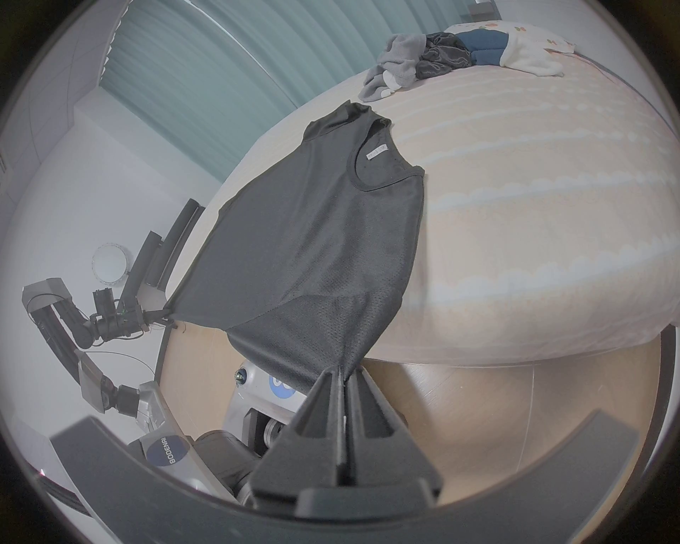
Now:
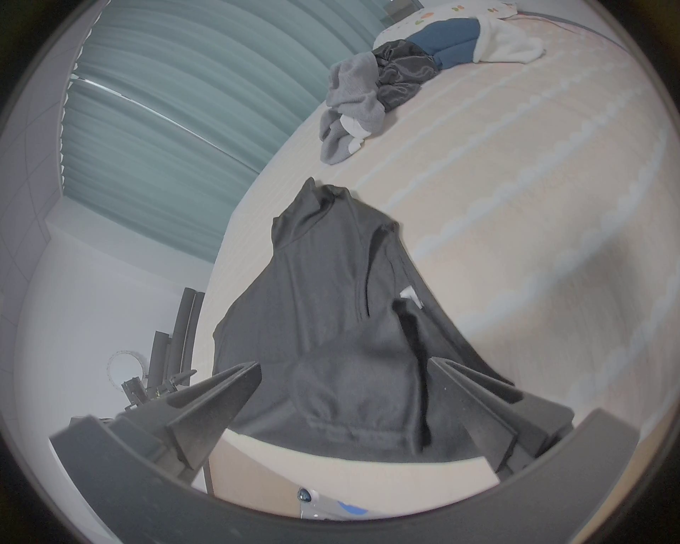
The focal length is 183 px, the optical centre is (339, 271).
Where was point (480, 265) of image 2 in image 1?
[430, 141]
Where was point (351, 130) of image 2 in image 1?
[388, 82]
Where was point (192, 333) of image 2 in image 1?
[184, 242]
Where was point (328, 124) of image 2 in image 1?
[373, 75]
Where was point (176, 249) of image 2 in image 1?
[192, 161]
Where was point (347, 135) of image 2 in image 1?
[384, 86]
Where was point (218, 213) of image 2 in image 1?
[245, 135]
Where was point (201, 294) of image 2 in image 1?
[203, 207]
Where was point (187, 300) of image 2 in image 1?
[188, 211]
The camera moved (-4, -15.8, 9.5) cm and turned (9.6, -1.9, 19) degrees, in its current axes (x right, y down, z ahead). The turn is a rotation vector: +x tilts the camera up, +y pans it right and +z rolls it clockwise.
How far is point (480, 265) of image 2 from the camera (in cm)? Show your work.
Same point in image 1: (430, 141)
Lens distortion: too large to triangulate
Estimated depth ≈ 11.8 cm
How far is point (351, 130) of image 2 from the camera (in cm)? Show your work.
Same point in image 1: (388, 82)
Lens distortion: too large to triangulate
Estimated depth ≈ 29.2 cm
